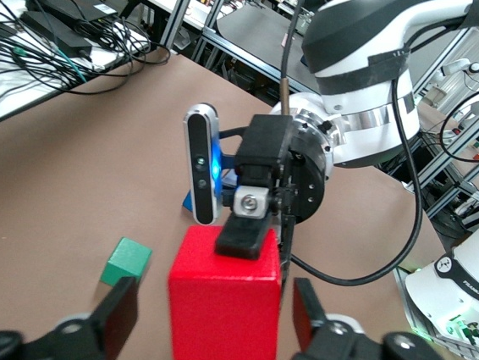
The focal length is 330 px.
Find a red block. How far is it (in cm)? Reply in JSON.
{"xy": [225, 297], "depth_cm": 16.6}
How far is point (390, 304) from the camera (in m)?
0.78
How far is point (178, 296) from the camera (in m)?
0.17
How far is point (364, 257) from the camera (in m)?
0.87
